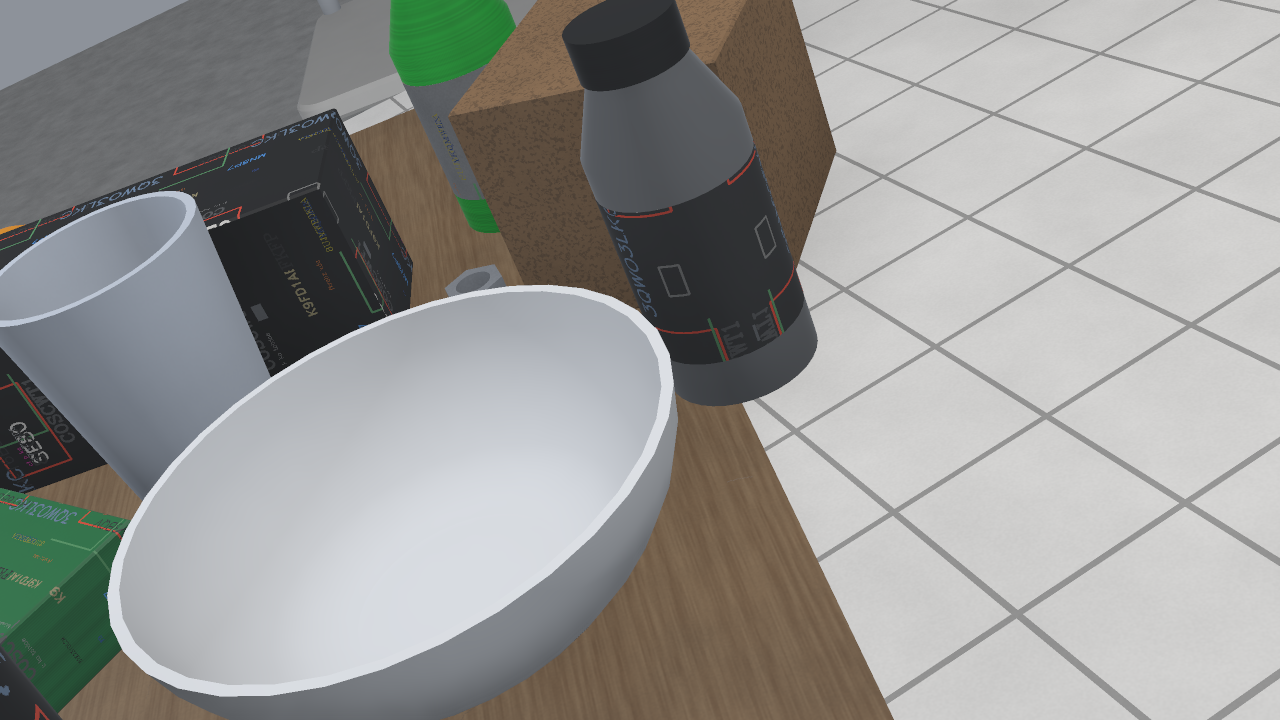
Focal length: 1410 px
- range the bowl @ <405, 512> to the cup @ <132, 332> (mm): 89
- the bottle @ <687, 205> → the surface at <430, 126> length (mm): 187
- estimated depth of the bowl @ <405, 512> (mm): 394
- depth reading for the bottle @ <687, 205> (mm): 360
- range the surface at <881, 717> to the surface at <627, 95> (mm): 162
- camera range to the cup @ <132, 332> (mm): 386
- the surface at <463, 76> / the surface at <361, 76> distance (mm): 1379
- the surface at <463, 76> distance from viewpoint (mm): 500
